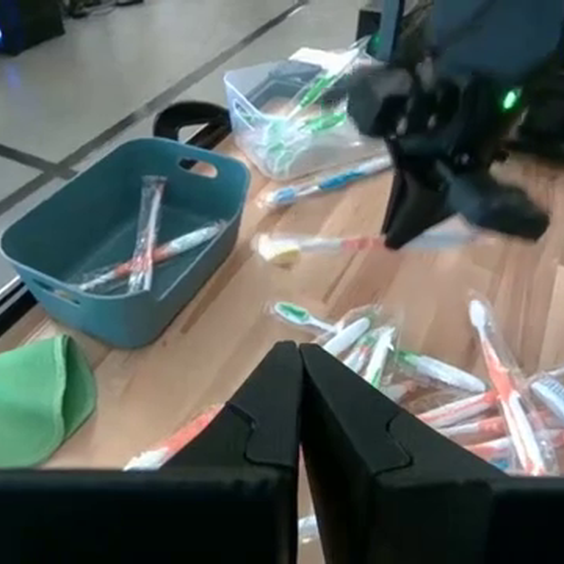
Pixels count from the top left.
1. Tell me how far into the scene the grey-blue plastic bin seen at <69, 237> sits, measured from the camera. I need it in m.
I'd estimate 0.466 metres.
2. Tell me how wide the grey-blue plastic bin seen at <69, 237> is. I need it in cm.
Roughly 21.6 centimetres.
